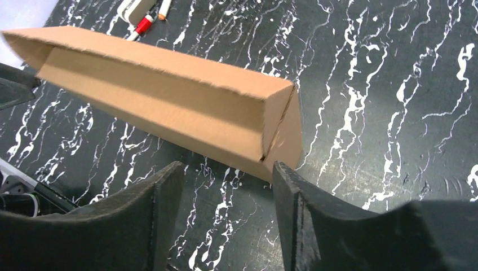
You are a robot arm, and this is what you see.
The fingertips lie closer to one of the red-capped marker at (145, 23) and the box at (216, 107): the box.
